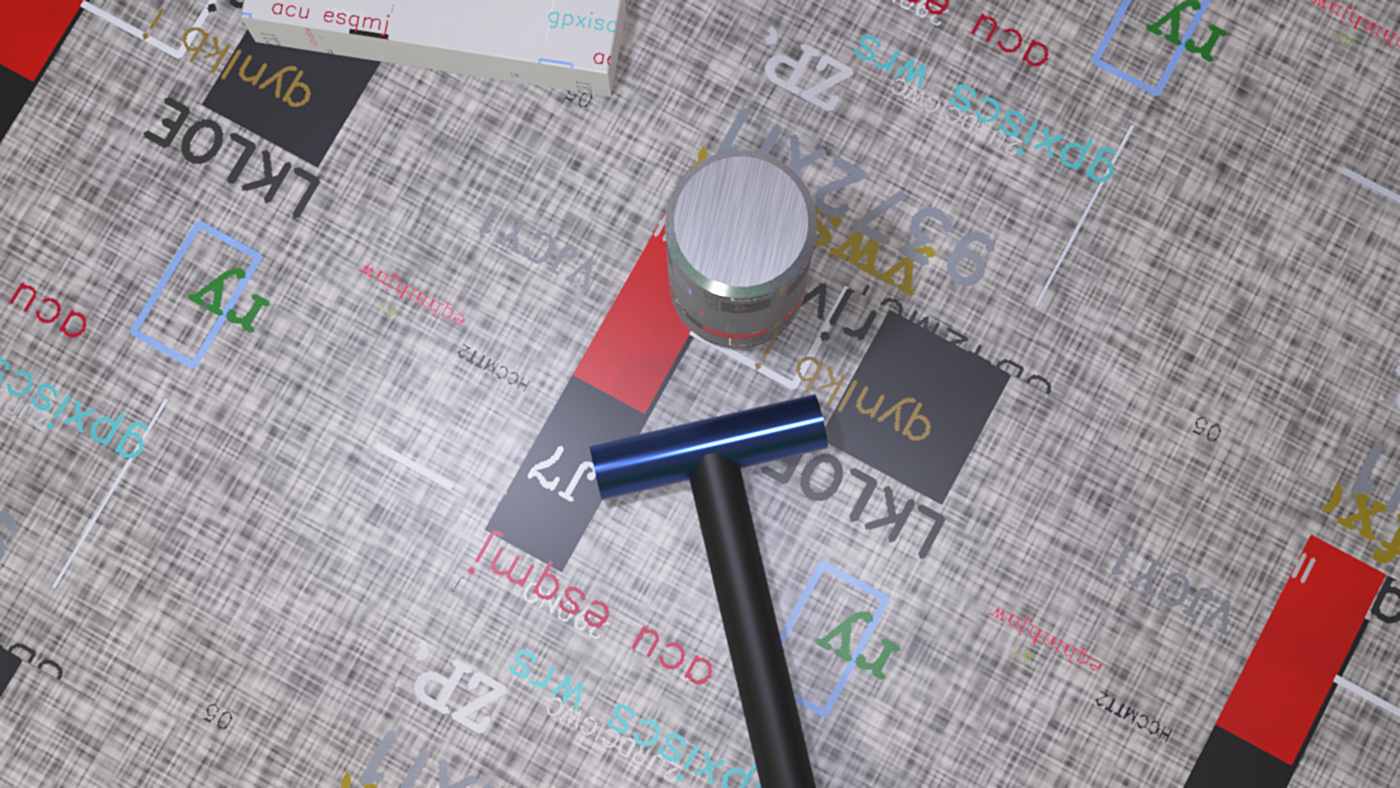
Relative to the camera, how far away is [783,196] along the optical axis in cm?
95.4

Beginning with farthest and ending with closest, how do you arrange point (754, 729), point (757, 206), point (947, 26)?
point (947, 26) → point (754, 729) → point (757, 206)

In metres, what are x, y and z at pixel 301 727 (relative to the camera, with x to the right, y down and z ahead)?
(-0.187, 0.157, 1.036)

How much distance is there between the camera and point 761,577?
102.7 cm

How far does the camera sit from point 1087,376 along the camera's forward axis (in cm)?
106.4

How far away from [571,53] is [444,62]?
0.07 metres

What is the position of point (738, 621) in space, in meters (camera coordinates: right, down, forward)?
(0.018, 0.105, 1.020)

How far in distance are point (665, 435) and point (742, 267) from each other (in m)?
0.12

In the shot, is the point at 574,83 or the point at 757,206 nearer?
the point at 757,206

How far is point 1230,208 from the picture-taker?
107.8cm

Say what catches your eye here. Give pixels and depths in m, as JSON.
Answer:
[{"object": "hammer", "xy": [733, 551], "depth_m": 1.024}]

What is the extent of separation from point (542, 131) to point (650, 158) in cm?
5.5

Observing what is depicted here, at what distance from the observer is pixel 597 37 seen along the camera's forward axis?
3.460 feet

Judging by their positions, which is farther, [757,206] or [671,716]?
[671,716]

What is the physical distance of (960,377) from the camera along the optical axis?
1064 mm

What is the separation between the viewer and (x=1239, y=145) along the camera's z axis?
1084 mm

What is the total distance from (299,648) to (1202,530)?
433 mm

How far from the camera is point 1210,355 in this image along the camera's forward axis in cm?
106.6
